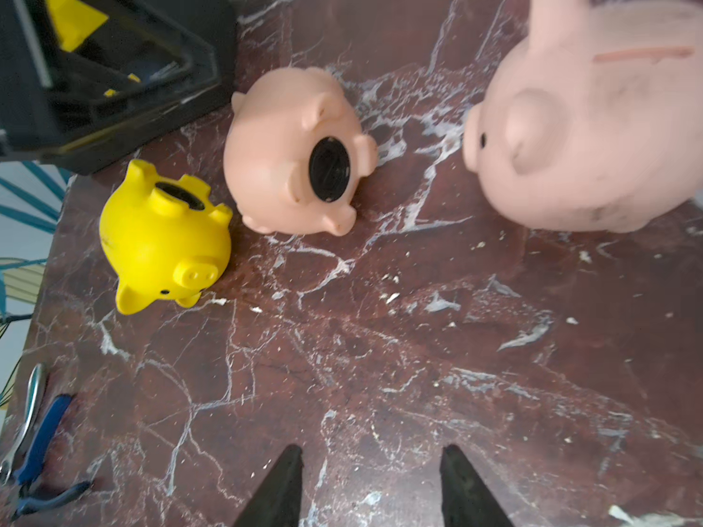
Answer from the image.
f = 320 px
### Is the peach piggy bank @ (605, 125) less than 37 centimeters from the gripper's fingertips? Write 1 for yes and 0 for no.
1

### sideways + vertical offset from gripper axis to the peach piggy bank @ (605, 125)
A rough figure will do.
To line the gripper up with the peach piggy bank @ (605, 125) in its own frame, it should move 10 centimeters to the right and 8 centimeters up.

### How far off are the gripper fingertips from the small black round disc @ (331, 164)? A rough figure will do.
The small black round disc @ (331, 164) is 19 centimeters away.

